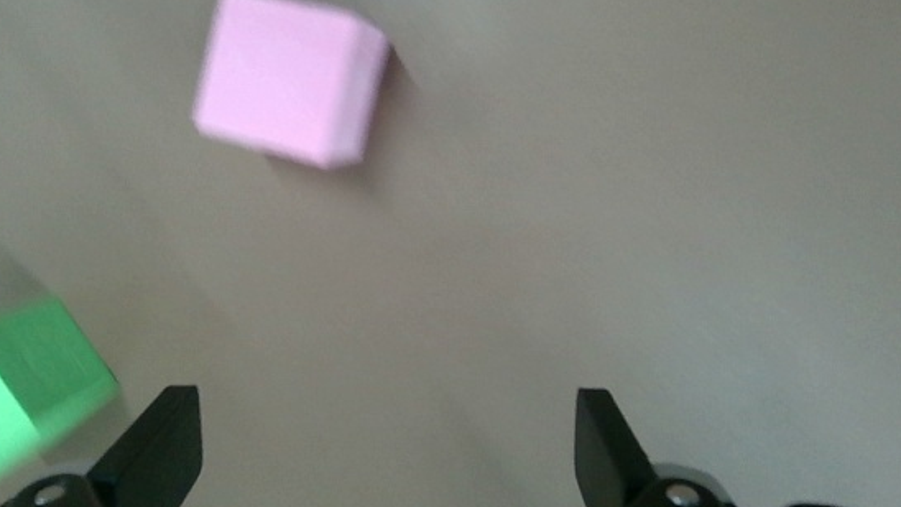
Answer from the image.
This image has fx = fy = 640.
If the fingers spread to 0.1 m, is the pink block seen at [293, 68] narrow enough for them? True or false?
True.

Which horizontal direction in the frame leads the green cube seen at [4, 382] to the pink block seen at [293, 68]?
Right.

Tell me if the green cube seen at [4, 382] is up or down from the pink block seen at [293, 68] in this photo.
Down.

